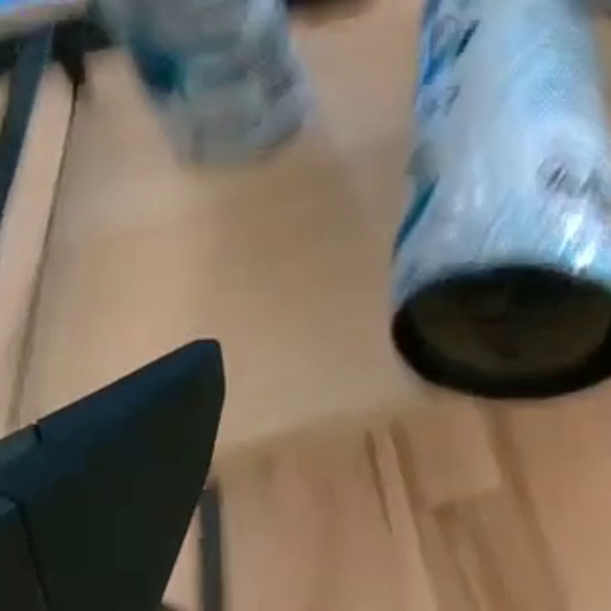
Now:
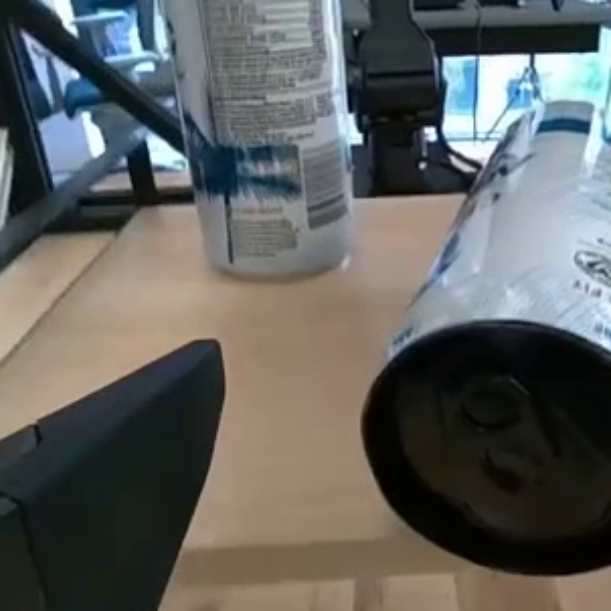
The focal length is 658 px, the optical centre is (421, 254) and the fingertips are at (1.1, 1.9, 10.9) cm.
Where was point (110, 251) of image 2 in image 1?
[70, 155]
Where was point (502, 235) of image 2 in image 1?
[471, 160]
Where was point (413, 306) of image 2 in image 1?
[412, 236]
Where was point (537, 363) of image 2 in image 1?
[524, 282]
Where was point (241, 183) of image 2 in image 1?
[193, 77]
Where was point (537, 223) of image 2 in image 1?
[498, 138]
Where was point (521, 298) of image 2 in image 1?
[502, 236]
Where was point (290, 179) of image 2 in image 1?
[239, 64]
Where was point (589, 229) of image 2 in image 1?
[545, 127]
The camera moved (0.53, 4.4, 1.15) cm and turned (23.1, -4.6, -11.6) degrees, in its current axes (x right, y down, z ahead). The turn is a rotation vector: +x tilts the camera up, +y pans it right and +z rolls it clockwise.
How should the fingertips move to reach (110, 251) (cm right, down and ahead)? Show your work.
Same point in image 1: (70, 155)
Lens distortion: small
With the camera's turn undone = (70, 155) rotated by (-23.1, 4.6, 11.6) degrees = (134, 359)
Shift in y = 359 − 251 = 108 px
Pixels from centre = 359 − 254 = 105 px
Depth = (focal length × move down − pixels from centre × move ahead) ÷ shift = (658 × 4.4 − 105 × 1.15) ÷ 108 = (2895.2 − 120.75) ÷ 108 = 2774.45 ÷ 108 = 25.7 cm
Right of the camera ≈ -12.3 cm
Down from the camera ≈ -0.1 cm
From the fingertips = (right, down, depth) − fingertips = (-12.3, -0.1, 25.7) − (1.1, 1.9, 10.9) = (-13.4, -2.0, 14.8) cm
Is that point where the fingertips would close? no
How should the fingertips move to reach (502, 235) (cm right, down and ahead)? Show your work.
Same point in image 1: (471, 160)
Lens distortion: small
With the camera's turn undone = (471, 160) rotated by (-23.1, 4.6, 11.6) degrees = (518, 447)
Shift in y = 447 − 235 = 212 px
Pixels from centre = 447 − 254 = 193 px
Depth = (focal length × move down − pixels from centre × move ahead) ÷ shift = (658 × 4.4 − 193 × 1.15) ÷ 212 = (2895.2 − 221.95) ÷ 212 = 2673.25 ÷ 212 = 12.6 cm
Right of the camera = (x − centre x) × depth ÷ focal length = (502 − 421) × 12.6 ÷ 658 = 1.6 cm
Down from the camera = (y − centre y) × depth ÷ focal length = (235 − 254) × 12.6 ÷ 658 = -0.4 cm
From the fingertips = (right, down, depth) − fingertips = (1.6, -0.4, 12.6) − (1.1, 1.9, 10.9) = (0.5, -2.3, 1.7) cm
Is that point where the fingertips would close? no
